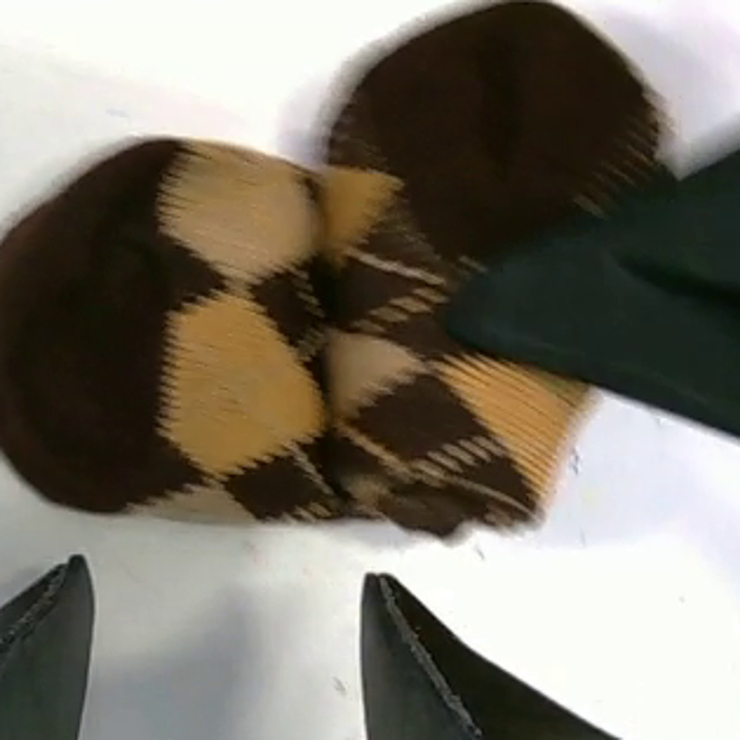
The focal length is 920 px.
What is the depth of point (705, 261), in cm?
15.7
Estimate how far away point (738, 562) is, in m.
0.326
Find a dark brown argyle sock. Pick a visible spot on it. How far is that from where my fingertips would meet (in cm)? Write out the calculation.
Where the fingertips would meet: pixel (225, 590), depth ~ 14.9 cm
Dark brown argyle sock: pixel (503, 123), depth ~ 17.2 cm
Ahead = object depth - fingertip depth = 17.2 - 14.9 = 2.3 cm
Right of the fingertips ~ 5.1 cm
Down from the fingertips ~ -8.5 cm
Distance = sqrt(ahead**2 + right**2 + down**2) = sqrt(2.3**2 + 5.1**2 + (-8.5)**2) = 10.2 cm
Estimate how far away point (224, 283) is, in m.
0.174
